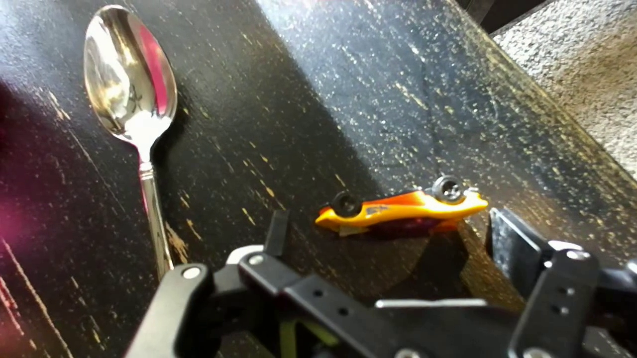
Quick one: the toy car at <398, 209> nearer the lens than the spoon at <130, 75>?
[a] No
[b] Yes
[b] Yes
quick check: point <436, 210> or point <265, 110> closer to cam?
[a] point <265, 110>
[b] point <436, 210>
[b] point <436, 210>
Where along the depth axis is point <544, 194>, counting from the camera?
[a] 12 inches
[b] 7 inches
[b] 7 inches
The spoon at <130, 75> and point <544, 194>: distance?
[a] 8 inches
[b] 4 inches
[a] 8 inches
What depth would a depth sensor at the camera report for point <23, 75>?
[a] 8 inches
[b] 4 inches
[a] 8 inches
